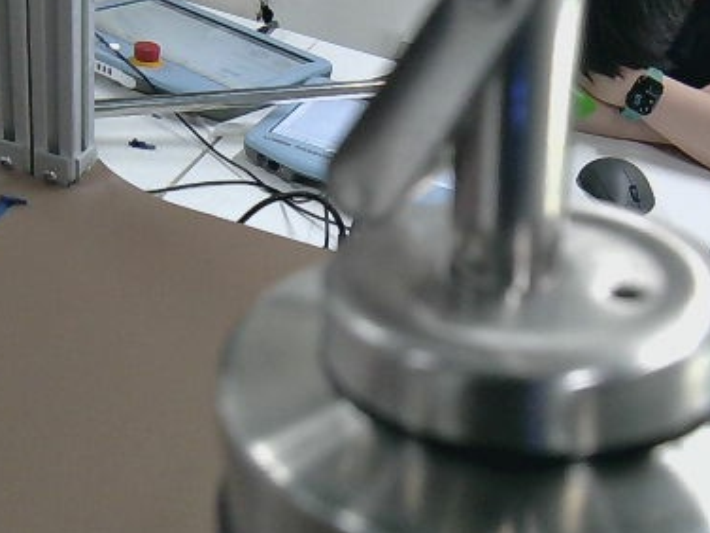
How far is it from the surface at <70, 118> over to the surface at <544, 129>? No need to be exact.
Roughly 502 mm.
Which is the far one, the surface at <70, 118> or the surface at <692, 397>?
The surface at <70, 118>.
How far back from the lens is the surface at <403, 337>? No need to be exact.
Roughly 149 mm.
